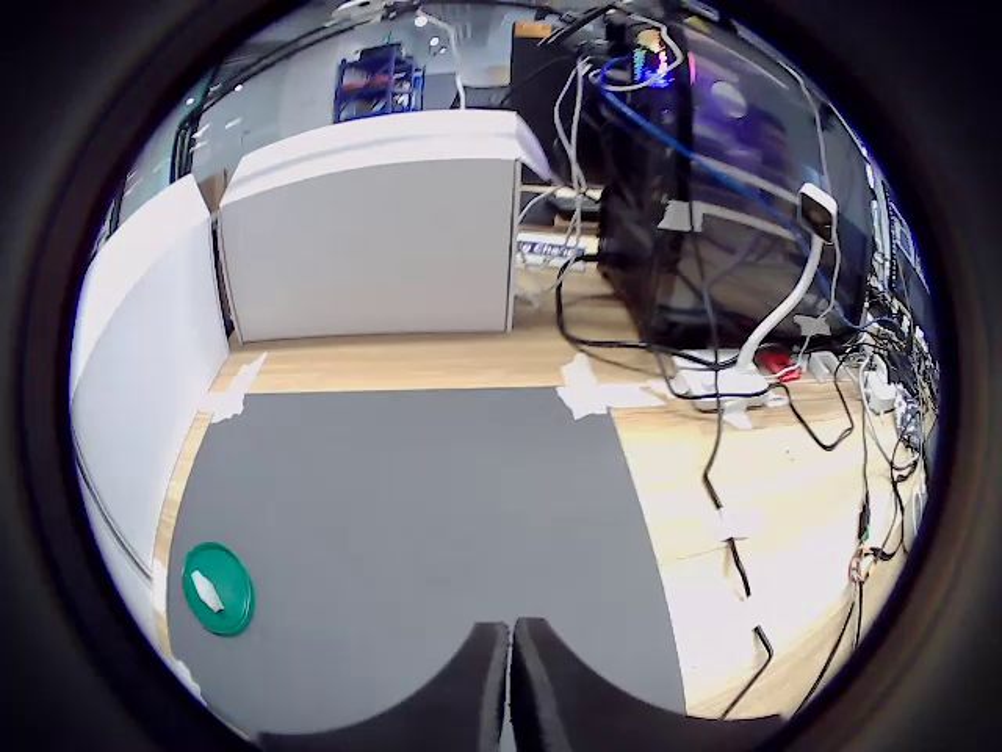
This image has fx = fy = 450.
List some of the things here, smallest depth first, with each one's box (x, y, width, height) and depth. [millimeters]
1. small white object: [191, 570, 33, 43]; 180 mm
2. green round plate: [182, 542, 73, 94]; 211 mm
3. small white object: [739, 597, 23, 33]; 214 mm
4. white desk camera stand: [673, 183, 165, 229]; 251 mm
5. small white object: [719, 508, 45, 34]; 277 mm
6. small white object: [658, 199, 36, 33]; 360 mm
7. small white object: [200, 352, 68, 71]; 368 mm
8. small white object: [723, 400, 30, 31]; 379 mm
9. small white object: [600, 384, 64, 25]; 399 mm
10. small white object: [556, 354, 51, 66]; 399 mm
11. small white object: [808, 351, 30, 31]; 439 mm
12. red object: [758, 351, 44, 31]; 452 mm
13. small white object: [792, 315, 39, 22]; 453 mm
14. blue metal rack: [333, 44, 91, 78]; 3510 mm

